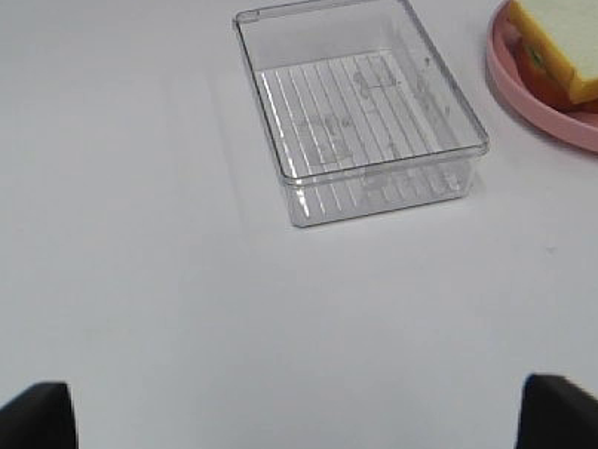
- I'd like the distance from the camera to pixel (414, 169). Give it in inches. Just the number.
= 18.3
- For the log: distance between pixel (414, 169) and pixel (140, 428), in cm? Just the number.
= 22.7
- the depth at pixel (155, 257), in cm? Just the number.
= 46.1
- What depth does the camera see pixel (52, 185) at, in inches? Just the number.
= 19.9
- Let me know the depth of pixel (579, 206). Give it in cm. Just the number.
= 48.4
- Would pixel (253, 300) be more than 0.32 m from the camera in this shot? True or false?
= true
